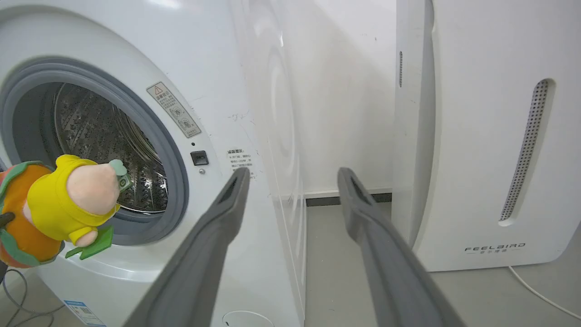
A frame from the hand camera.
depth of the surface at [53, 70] 29.1 cm
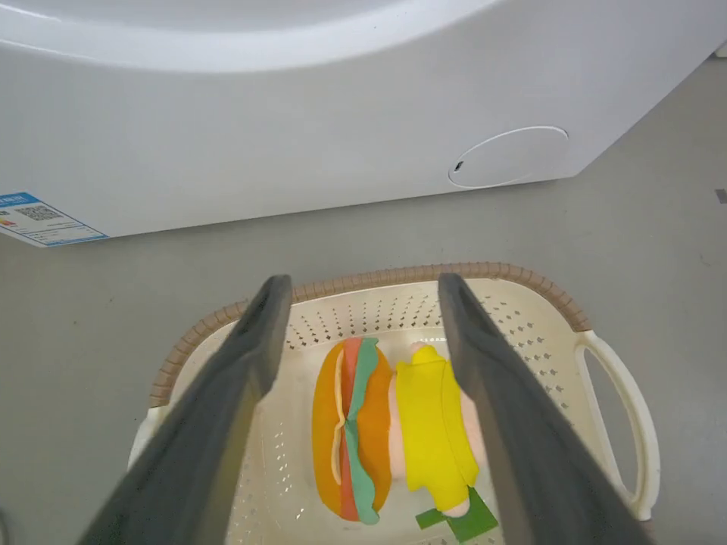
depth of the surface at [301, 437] 37.5 cm
